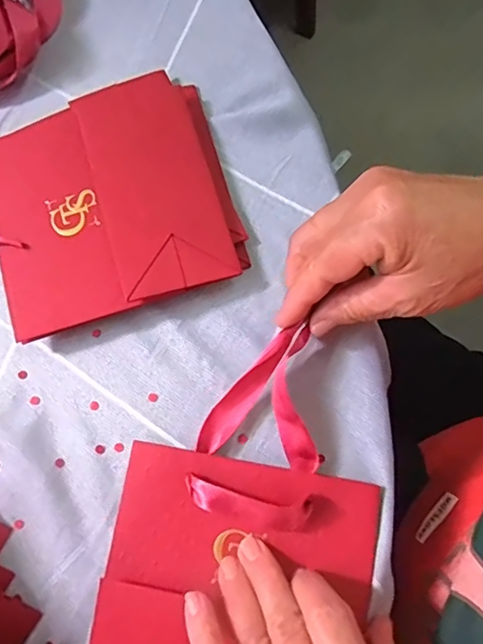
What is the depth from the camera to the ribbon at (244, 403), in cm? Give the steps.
Opposite edges: (302, 322), (249, 522)
True size parallel to the image plane ≈ 11.3 cm
Apparent size = √((302 - 249)² + (522 - 322)²) = 207 px
Focal length ≈ 490 px
Depth = focal length · true size / apparent size = 490 · 11.3 / 207 = 26.7 cm
